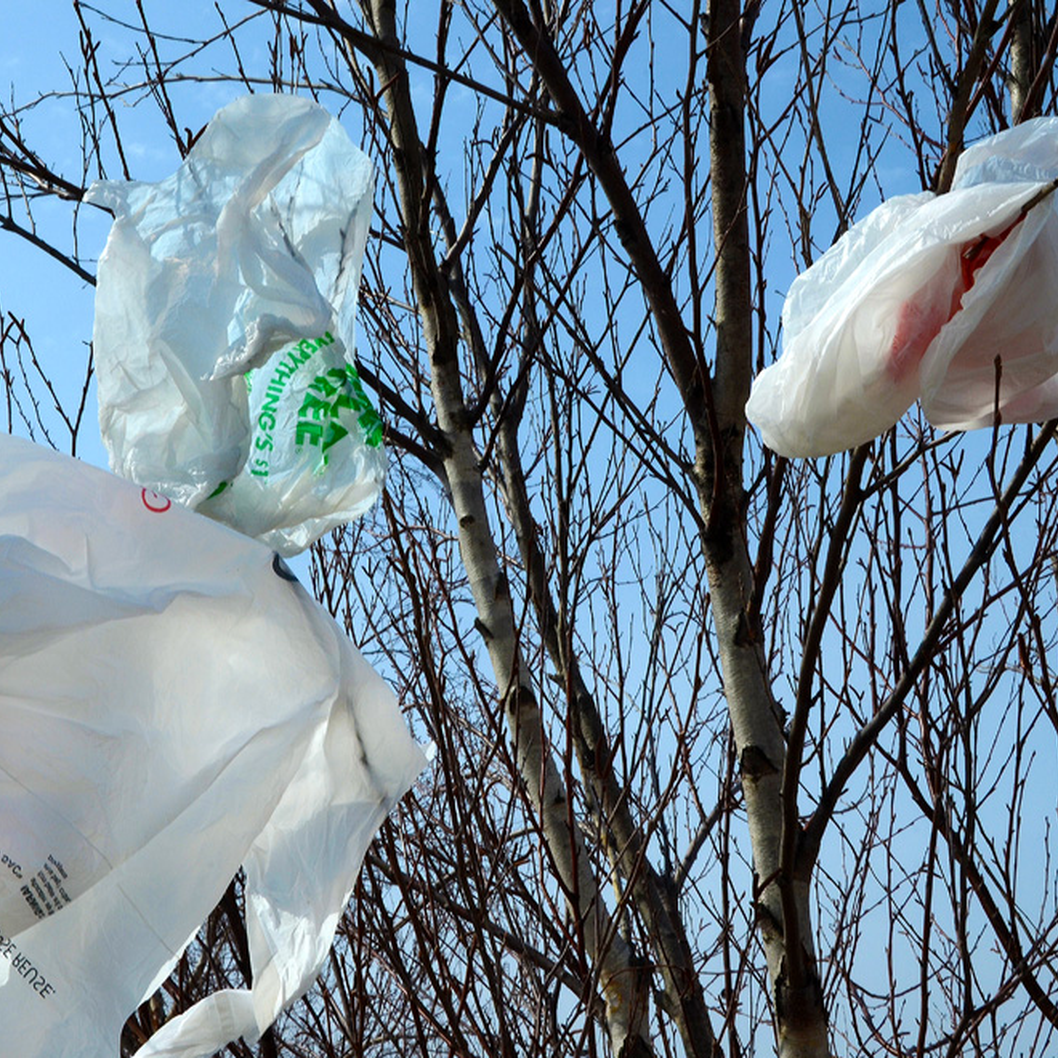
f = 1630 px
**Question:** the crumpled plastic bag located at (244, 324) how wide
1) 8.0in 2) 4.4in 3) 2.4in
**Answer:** 1) 8.0in

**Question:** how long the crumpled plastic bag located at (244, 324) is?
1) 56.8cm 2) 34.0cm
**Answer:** 2) 34.0cm

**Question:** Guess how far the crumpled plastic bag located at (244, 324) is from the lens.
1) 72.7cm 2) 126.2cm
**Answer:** 2) 126.2cm

